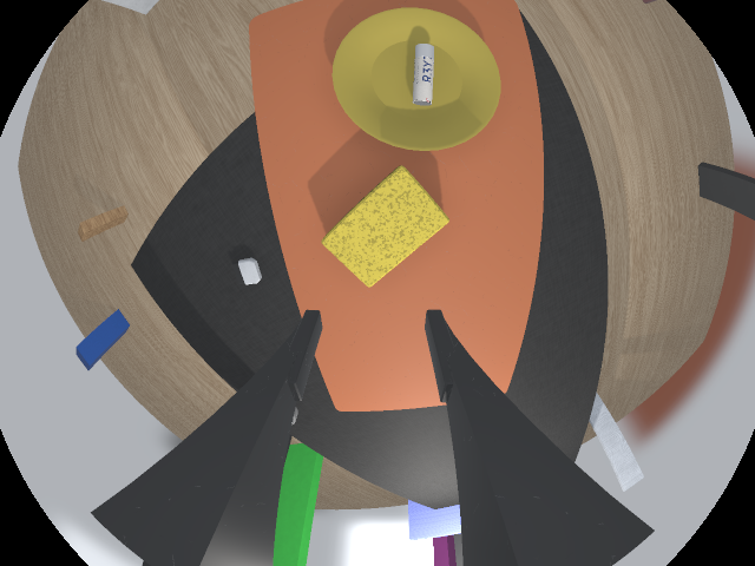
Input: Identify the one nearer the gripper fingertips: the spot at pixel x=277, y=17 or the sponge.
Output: sponge
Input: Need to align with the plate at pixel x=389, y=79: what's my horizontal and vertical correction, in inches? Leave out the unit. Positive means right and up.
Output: [+0.5, +5.9]
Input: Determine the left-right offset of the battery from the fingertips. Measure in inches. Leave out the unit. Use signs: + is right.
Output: +1.7
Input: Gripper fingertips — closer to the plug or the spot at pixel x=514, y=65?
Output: plug
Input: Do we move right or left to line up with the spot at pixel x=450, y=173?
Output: right
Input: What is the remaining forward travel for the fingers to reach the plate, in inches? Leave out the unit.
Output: 6.8
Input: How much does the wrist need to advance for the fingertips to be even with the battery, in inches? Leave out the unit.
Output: 6.1
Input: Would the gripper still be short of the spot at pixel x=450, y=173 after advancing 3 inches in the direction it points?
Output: yes
